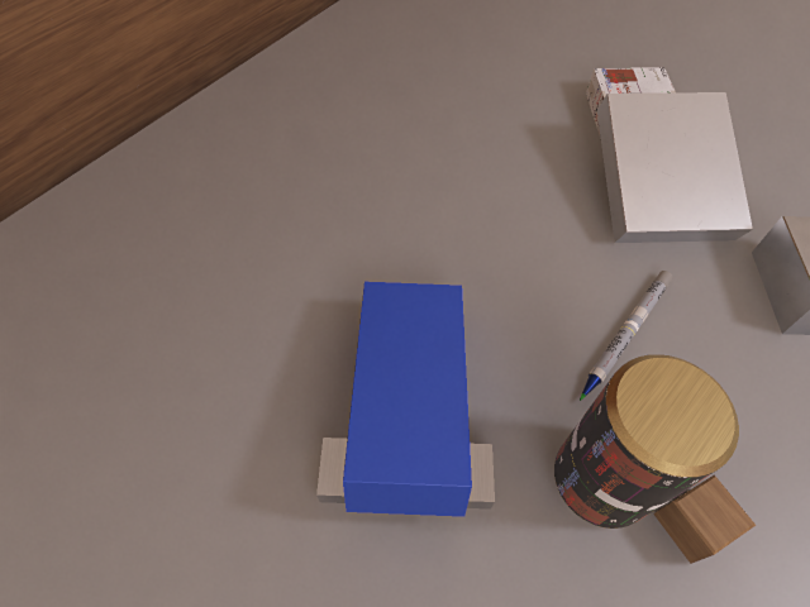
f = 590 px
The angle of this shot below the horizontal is 57 degrees.
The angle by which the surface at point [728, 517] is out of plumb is 90 degrees.
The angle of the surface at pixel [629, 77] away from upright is 90 degrees.
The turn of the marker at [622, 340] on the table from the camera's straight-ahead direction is 37 degrees.
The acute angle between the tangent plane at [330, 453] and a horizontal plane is 0 degrees.
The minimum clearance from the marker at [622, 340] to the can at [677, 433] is 0.02 m.
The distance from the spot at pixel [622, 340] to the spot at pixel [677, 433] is 0.16 m.
